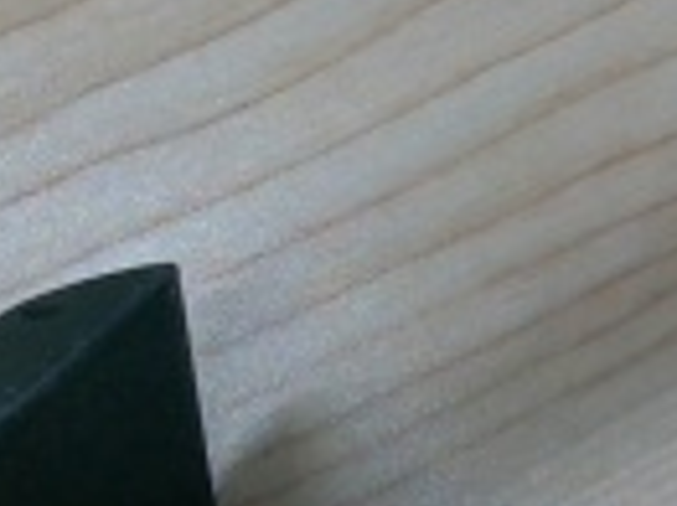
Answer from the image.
How far from the camera would you say the spot at column 602, row 178 is? Answer: I'd estimate 114 mm.
For this image, is the camera closer to the spot at column 131, row 116 or not, when compared with the spot at column 462, row 353? Write 1 for yes and 0 for no. Answer: 0
What's the camera's distance to the spot at column 602, row 255? Answer: 110 mm, roughly.
Tell me the distance between the spot at column 602, row 255 and the spot at column 105, row 33. Answer: That's roughly 61 mm.
What's the range from the camera to the spot at column 369, row 327? Answer: 112 mm.
Depth to the spot at column 105, row 33, please. Answer: Somewhere near 135 mm.
